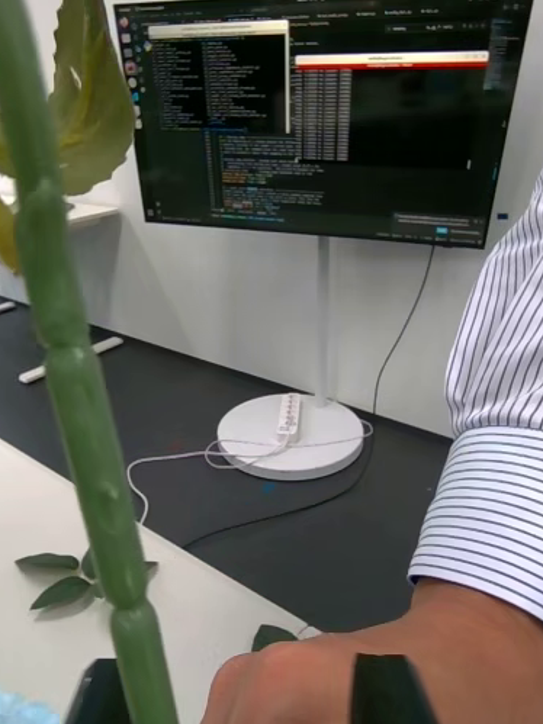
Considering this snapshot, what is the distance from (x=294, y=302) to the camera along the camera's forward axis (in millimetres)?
2179

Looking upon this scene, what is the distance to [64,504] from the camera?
662 mm

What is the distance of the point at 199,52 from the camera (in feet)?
5.350

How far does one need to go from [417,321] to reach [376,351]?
195 millimetres

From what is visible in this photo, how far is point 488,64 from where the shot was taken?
4.755ft

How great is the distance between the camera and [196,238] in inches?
91.87

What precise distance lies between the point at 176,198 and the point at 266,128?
380 millimetres

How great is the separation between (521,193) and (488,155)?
16.6cm

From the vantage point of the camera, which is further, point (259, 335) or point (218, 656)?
point (259, 335)

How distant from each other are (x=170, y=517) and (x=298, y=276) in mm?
976

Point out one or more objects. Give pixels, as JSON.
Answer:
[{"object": "thick green flower stem", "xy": [73, 402]}, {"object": "striped sleeve", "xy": [521, 433]}]

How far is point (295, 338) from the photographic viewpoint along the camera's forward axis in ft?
7.391

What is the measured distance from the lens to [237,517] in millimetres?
1730

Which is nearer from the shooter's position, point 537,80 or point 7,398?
point 537,80

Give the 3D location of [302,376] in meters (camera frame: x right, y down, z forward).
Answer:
(0.123, 0.060, 2.306)

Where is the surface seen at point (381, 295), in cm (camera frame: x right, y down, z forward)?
(36.7, -22.3, 196.3)

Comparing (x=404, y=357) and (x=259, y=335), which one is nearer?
(x=404, y=357)

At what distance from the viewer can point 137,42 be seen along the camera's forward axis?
1666 mm
